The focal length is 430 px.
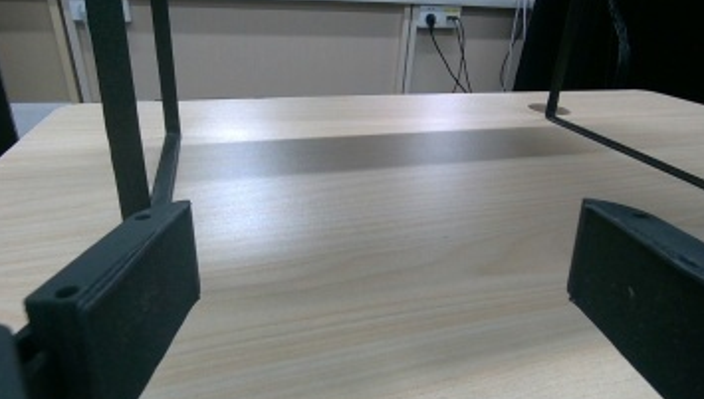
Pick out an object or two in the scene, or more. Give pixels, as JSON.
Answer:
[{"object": "black shelf", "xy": [129, 98]}]

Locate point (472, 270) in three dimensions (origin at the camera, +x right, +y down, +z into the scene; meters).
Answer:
(0.053, 0.031, 0.191)

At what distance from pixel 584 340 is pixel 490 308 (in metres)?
0.033

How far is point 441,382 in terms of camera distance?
13.6 cm

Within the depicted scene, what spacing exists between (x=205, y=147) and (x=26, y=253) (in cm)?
14.0

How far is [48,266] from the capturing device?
0.586ft

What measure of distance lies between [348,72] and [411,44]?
0.219 meters

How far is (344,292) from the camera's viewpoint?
0.172 meters

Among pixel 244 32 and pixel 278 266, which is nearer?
pixel 278 266

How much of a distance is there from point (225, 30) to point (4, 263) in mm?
1168

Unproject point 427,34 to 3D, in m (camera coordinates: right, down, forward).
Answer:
(0.240, -0.525, 1.356)

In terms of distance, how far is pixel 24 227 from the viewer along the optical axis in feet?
0.667

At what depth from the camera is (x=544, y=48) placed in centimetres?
123.4

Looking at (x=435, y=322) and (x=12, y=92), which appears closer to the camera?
(x=435, y=322)

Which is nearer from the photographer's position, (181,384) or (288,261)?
(181,384)

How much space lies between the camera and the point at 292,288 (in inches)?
6.75

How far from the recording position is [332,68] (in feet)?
4.355

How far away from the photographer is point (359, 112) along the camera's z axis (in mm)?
413
